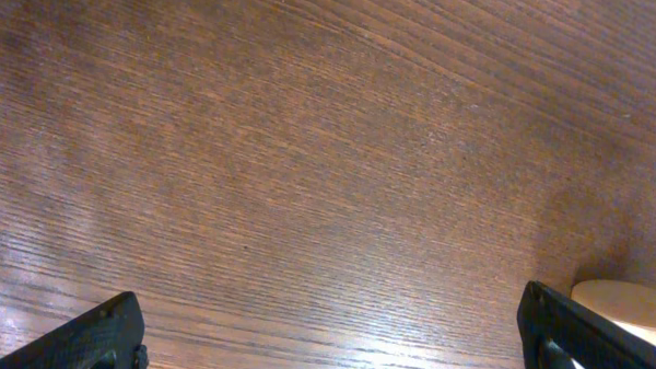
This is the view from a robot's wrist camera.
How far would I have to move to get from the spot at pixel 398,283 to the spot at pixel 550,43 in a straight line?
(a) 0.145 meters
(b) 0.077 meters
a
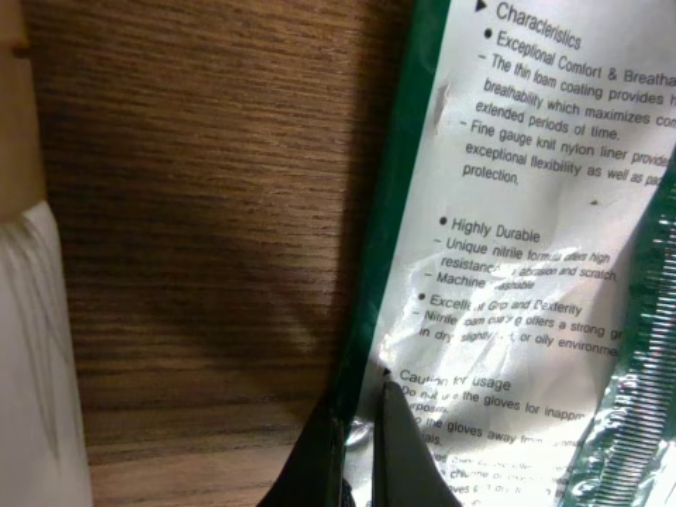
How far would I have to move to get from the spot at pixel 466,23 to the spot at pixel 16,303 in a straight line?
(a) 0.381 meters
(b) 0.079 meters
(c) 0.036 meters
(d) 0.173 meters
b
